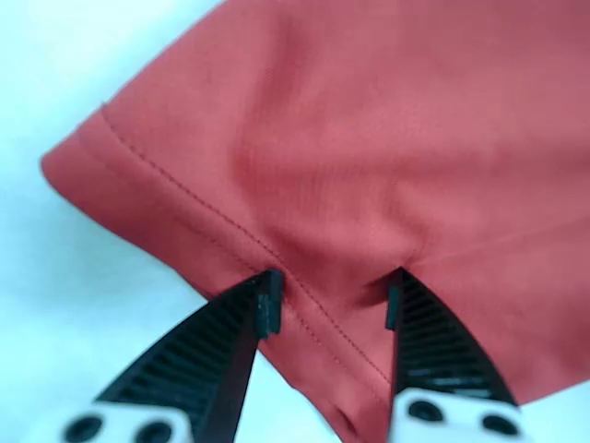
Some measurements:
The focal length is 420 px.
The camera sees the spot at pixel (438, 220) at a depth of 136 mm.
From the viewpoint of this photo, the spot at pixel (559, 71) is 121 mm away.
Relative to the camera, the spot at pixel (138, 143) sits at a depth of 112 mm.
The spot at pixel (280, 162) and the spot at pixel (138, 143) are 39 mm apart.
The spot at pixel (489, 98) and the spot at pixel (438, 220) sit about 39 mm from each other.
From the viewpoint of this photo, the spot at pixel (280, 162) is 119 mm away.
